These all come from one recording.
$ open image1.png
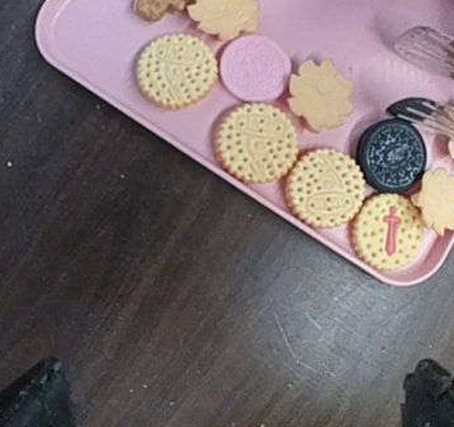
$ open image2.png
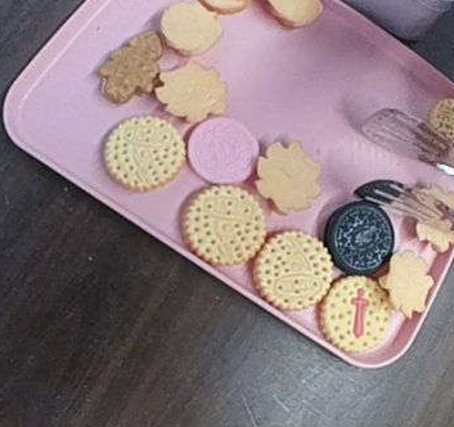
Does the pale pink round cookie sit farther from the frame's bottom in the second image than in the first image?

no

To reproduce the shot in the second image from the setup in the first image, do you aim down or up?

up

